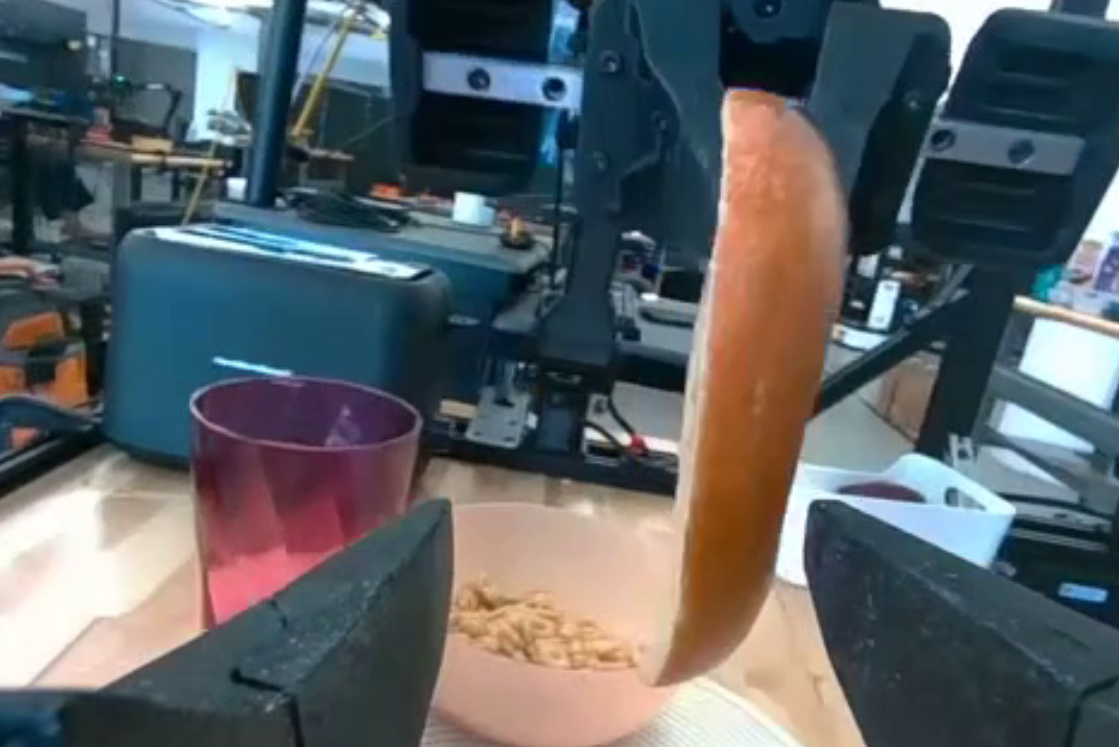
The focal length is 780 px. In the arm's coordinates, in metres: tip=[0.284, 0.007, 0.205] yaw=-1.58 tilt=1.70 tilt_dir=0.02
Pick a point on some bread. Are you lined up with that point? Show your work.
Bread: at (762, 368)
Going straight down, the gripper lands at: (633, 532)
Error right in the image ~ 0.011 m
Error up in the image ~ -0.003 m
Image right, in the arm's axes = (cos(yaw), sin(yaw)) = (cos(-1.58), sin(-1.58)) = (-0.009, -1.000)
Image up, in the arm's axes = (-sin(yaw), cos(yaw)) = (1.000, -0.009)
Move = error right * image right + error up * image up = 0.011 * (-0.009, -1.000) + (-0.003) * (1.000, -0.009) = (-0.003, -0.011) m
New position = tip + move = (0.284, 0.007) + (-0.003, -0.011) = (0.281, -0.004) m
Length of the move = sqrt((-0.003)**2 + (-0.011)**2) = 0.011 m
Lined up (within 0.02 m)? 0.011 < 0.02, so yes
